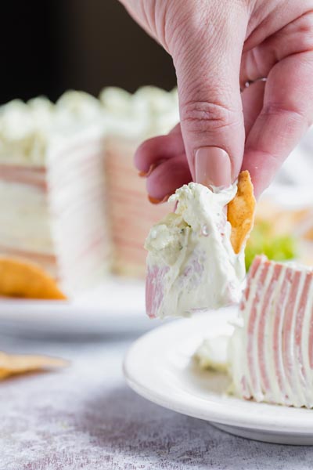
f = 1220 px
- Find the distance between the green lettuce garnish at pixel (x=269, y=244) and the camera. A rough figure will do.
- Approx. 547 mm.
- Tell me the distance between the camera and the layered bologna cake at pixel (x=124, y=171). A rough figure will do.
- Approx. 610 mm.
